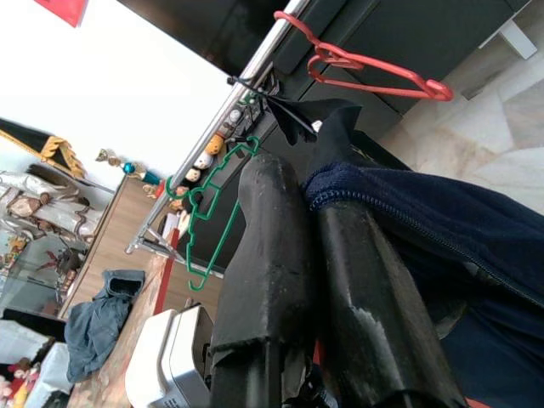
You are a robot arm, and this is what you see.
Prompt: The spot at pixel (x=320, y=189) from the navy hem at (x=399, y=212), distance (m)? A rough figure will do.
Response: 0.02

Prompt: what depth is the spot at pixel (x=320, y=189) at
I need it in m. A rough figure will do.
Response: 0.08

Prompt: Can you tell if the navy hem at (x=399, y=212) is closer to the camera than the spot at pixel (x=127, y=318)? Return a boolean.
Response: True

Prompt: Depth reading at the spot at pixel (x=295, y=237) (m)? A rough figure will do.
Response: 0.06

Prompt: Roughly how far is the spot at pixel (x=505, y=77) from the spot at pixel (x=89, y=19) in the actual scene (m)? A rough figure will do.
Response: 1.34

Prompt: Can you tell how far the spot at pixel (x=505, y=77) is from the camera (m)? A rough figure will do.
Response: 1.01

